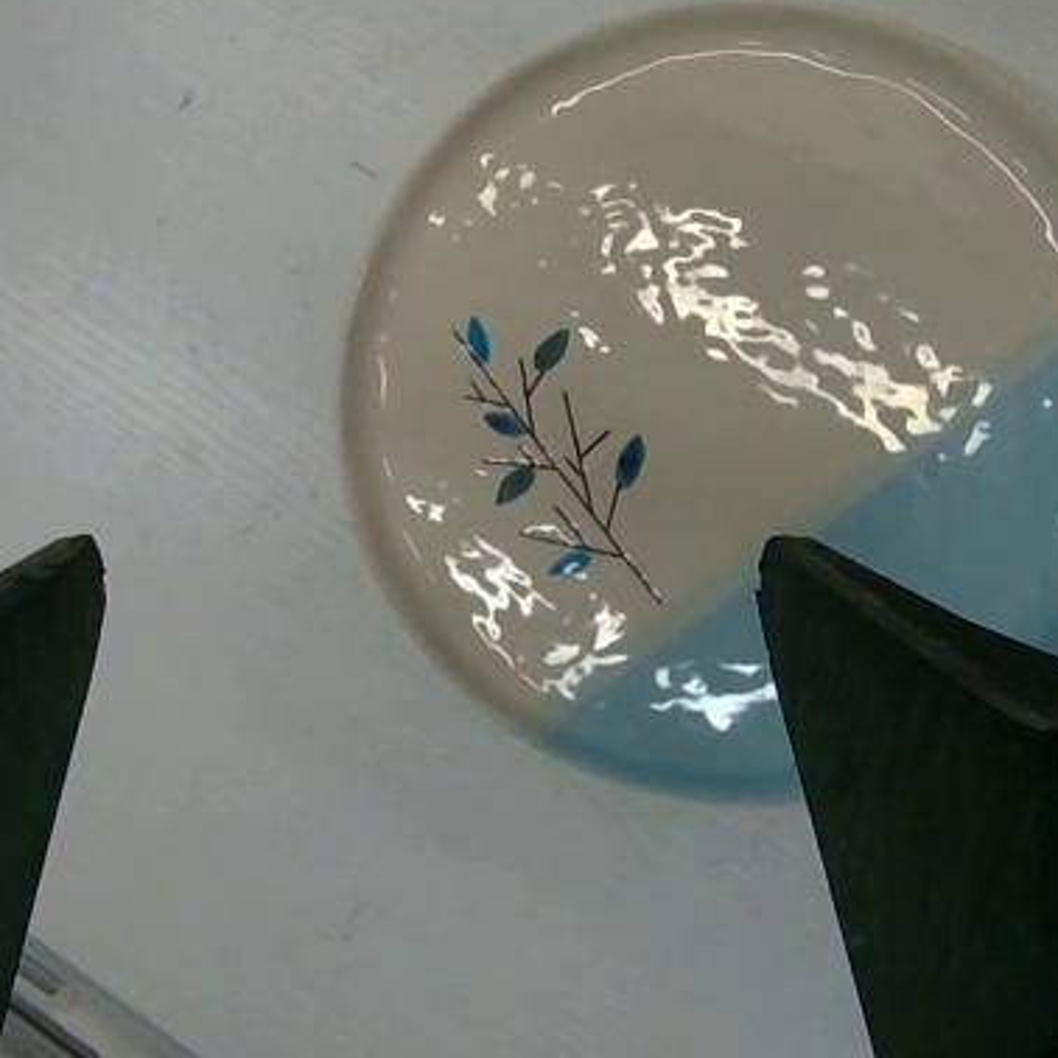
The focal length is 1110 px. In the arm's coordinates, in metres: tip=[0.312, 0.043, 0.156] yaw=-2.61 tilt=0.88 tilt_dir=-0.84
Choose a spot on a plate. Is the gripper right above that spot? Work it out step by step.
Plate: pixel (751, 272)
Going straight down, the gripper lands at: (572, 483)
Error right in the picture ≈ 0.050 m
Error up in the picture ≈ 0.057 m
Picture right, in the arm's axes = (cos(yaw), sin(yaw)) = (cos(-2.61), sin(-2.61)) = (-0.862, -0.507)
Picture up, in the arm's axes = (-sin(yaw), cos(yaw)) = (0.507, -0.862)
Move = error right * picture right + error up * picture up = 0.050 * (-0.862, -0.507) + 0.057 * (0.507, -0.862) = (-0.014, -0.074) m
New position = tip + move = (0.312, 0.043) + (-0.014, -0.074) = (0.298, -0.031) m
Length of the move = sqrt((-0.014)^2 + (-0.074)^2) = 0.075 m
Lined up (within 0.02 m)? 0.075 >= 0.02, so no
